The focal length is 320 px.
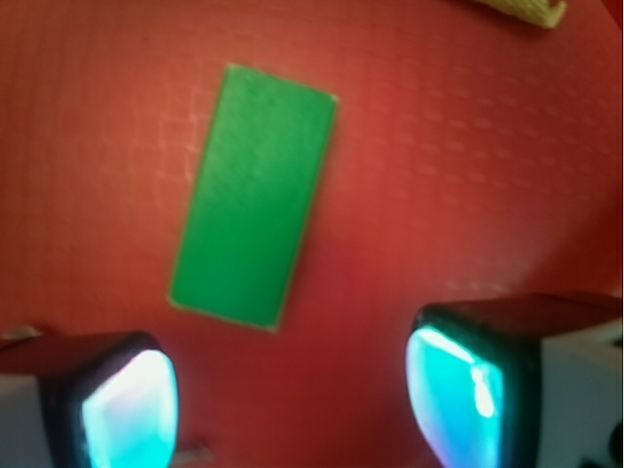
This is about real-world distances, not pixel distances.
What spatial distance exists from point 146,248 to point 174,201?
1.6 cm

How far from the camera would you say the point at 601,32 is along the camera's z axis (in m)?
0.096

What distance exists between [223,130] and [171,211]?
3.1 centimetres

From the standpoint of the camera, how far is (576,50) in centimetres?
9.6

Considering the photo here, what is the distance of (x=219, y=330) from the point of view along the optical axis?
96 millimetres

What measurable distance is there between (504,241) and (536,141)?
0.110 ft

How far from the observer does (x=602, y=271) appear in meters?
0.101

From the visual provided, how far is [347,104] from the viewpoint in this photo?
93mm

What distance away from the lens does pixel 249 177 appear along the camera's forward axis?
0.078 meters

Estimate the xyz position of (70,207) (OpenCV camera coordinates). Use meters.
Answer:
(-0.067, -0.009, 0.092)

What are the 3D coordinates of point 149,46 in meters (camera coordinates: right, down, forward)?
(-0.043, -0.056, 0.089)

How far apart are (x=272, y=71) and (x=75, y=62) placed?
0.059 meters

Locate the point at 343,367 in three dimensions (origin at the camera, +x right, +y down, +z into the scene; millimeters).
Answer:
(15, 40, 99)

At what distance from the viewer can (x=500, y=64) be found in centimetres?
9.5

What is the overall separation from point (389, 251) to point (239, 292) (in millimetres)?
47

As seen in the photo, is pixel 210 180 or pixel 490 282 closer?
pixel 210 180

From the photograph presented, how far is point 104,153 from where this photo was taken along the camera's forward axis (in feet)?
0.299

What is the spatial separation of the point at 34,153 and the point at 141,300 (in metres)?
0.055

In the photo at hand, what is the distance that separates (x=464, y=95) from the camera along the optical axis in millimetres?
95
